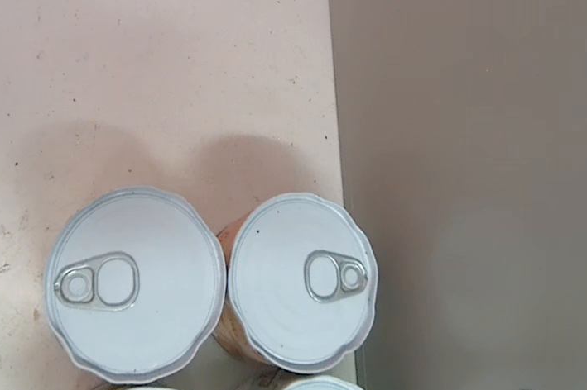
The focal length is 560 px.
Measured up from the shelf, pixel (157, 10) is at zero inches.
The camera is twelve inches above the shelf.
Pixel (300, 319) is two inches above the shelf.
